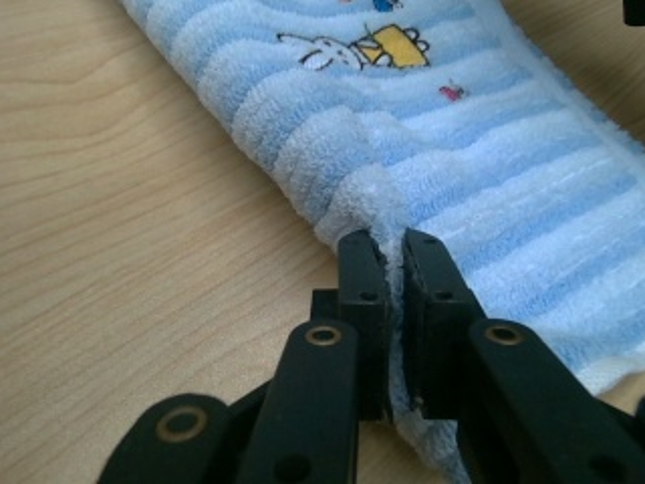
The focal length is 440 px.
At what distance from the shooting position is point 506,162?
14.2 centimetres

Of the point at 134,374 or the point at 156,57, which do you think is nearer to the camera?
the point at 134,374

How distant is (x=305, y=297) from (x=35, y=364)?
6.6cm

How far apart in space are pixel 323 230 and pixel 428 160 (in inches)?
1.52

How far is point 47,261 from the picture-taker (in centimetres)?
11.7

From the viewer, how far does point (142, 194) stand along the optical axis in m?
0.131

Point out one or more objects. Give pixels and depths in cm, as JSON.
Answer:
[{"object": "towel", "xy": [478, 172], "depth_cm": 13.5}]

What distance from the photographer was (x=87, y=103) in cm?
14.5

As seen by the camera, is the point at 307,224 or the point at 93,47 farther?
the point at 93,47

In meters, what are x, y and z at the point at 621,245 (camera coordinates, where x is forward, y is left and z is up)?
(0.131, -0.093, -0.001)

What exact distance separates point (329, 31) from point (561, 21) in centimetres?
13.5

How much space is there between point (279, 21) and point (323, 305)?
0.107m

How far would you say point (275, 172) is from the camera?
117mm

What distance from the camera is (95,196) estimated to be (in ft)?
0.421

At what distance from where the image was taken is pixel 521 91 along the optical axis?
6.48 inches

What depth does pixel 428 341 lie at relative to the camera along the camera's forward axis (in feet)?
0.253

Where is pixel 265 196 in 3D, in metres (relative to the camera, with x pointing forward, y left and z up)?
(0.136, 0.018, 0.014)

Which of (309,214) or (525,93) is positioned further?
(525,93)
